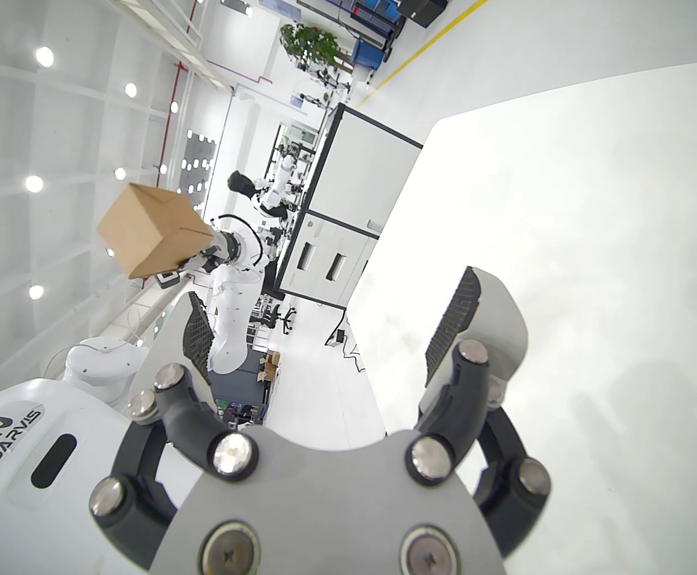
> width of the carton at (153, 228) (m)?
0.107 metres.
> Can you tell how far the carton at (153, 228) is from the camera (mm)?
284 millimetres.
